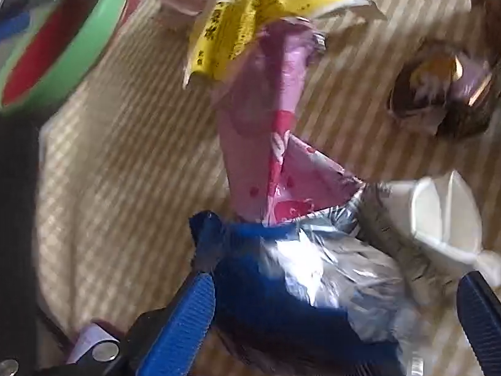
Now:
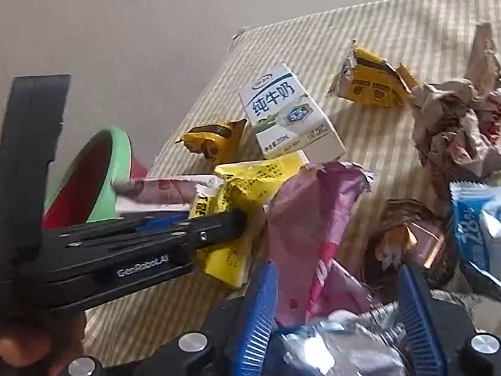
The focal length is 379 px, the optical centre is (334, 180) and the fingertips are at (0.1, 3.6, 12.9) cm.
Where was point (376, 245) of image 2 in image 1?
[411, 71]
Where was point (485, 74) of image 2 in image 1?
out of view
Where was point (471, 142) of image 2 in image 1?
out of view
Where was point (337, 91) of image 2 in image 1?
out of view
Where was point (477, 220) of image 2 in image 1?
out of view
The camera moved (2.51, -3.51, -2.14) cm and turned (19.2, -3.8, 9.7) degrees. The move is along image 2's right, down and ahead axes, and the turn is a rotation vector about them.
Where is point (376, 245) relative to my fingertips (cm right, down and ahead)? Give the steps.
In image 1: (411, 71)
Lens distortion: too large to triangulate
Depth ≈ 18.7 cm
Right of the camera = (x - centre x) * depth / focal length = (376 - 334) * 18.7 / 379 = 2.1 cm
Down from the camera = (y - centre y) * depth / focal length = (245 - 180) * 18.7 / 379 = 3.2 cm
From the fingertips = (right, down, depth) - fingertips = (2.1, 3.2, 18.7) - (0.1, 3.6, 12.9) = (2.0, -0.4, 5.8) cm
Would the fingertips close on that exact spot? no
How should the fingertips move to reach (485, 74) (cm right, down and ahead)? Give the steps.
In image 1: out of view, so can't triangulate
Depth ≈ 19.0 cm
Right of the camera ≈ 8.3 cm
Down from the camera ≈ -5.8 cm
From the fingertips = (right, down, depth) - fingertips = (8.3, -5.8, 19.0) - (0.1, 3.6, 12.9) = (8.2, -9.4, 6.1) cm
Would the fingertips close on that exact spot? no
